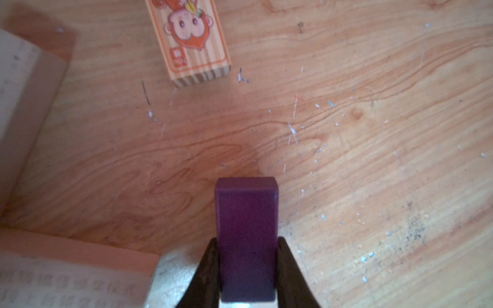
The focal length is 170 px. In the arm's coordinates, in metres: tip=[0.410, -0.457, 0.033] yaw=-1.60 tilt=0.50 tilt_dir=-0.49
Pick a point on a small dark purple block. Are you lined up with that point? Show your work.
Small dark purple block: pixel (246, 226)
Where the gripper would land: (249, 246)
Gap right in the picture ≈ -0.005 m
Gap up in the picture ≈ 0.018 m
Picture right, in the arm's axes = (cos(yaw), sin(yaw)) = (cos(-1.60), sin(-1.60)) = (-0.029, -1.000)
Picture up, in the arm's axes = (-sin(yaw), cos(yaw)) = (1.000, -0.029)
Move = gap right × picture right + gap up × picture up = -0.005 × (-0.029, -1.000) + 0.018 × (1.000, -0.029) = (0.018, 0.004) m
Goal = tip + move = (0.410, -0.457) + (0.018, 0.004) = (0.428, -0.453) m
Length of the move = √(0.018² + 0.004²) = 0.018 m
Lined up (within 0.02 m)? 0.018 < 0.02, so yes
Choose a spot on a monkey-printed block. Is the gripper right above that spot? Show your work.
Monkey-printed block: pixel (191, 40)
Where the gripper would land: (249, 246)
Gap right in the picture ≈ -0.029 m
Gap up in the picture ≈ 0.098 m
Picture right, in the arm's axes = (cos(yaw), sin(yaw)) = (cos(-1.60), sin(-1.60)) = (-0.029, -1.000)
Picture up, in the arm's axes = (-sin(yaw), cos(yaw)) = (1.000, -0.029)
Move = gap right × picture right + gap up × picture up = -0.029 × (-0.029, -1.000) + 0.098 × (1.000, -0.029) = (0.099, 0.026) m
Goal = tip + move = (0.410, -0.457) + (0.099, 0.026) = (0.509, -0.431) m
Length of the move = √(0.099² + 0.026²) = 0.102 m
Lined up (within 0.02 m)? 0.102 ≥ 0.02, so no
